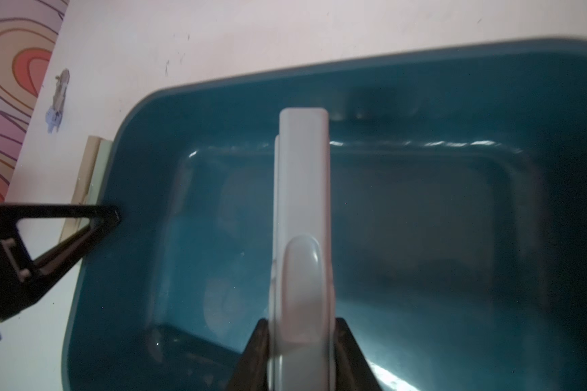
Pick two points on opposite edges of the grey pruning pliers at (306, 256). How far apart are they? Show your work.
Actual size ~ 2.2 cm
Edges: (272, 256), (331, 256)
Size in pixels = 331 - 272 = 59 px
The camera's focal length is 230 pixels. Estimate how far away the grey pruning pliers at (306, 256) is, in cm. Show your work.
Depth = focal length * actual size / size in pixels = 230 * 2.2 / 59 = 8.6 cm
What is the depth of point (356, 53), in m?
0.227
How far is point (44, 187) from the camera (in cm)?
34.8
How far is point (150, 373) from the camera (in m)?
0.202
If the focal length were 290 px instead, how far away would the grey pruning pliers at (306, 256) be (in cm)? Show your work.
Depth = focal length * actual size / size in pixels = 290 * 2.2 / 59 = 10.8 cm
